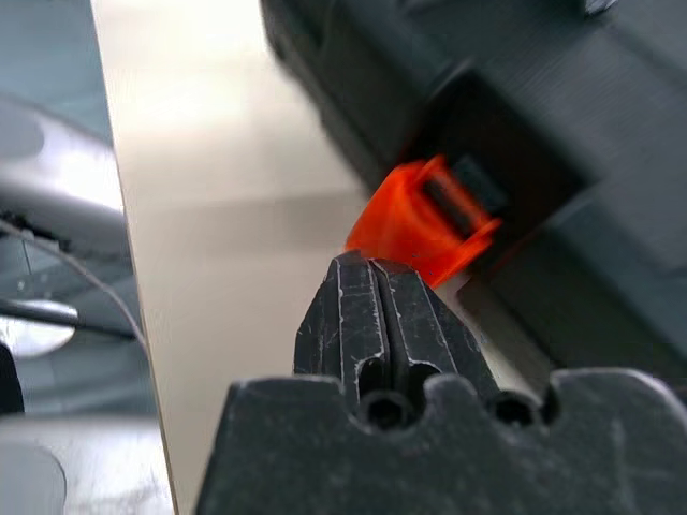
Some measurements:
* **the latch at 421,220 camera depth:** 0.10m.
* **d(the latch at 421,220, the spot at pixel 19,168):** 0.33m.
* **measured depth of the spot at pixel 303,53:** 0.13m.
* **the spot at pixel 316,367 range from camera:** 0.06m.
